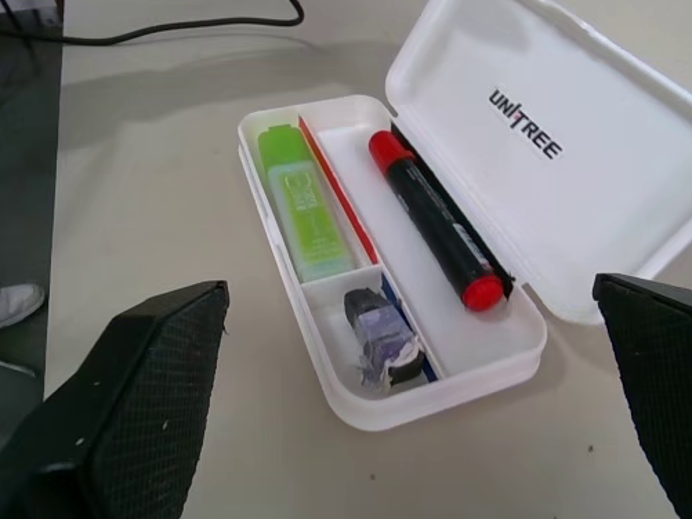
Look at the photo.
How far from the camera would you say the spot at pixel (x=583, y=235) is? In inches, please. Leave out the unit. 8.0
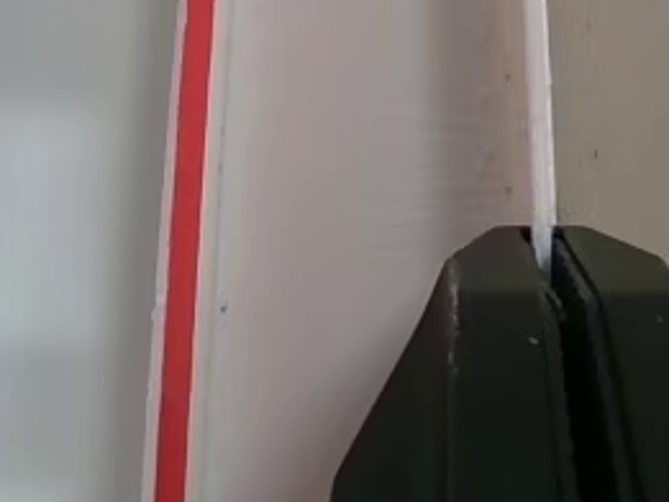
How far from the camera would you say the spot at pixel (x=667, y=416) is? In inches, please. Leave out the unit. 2.5
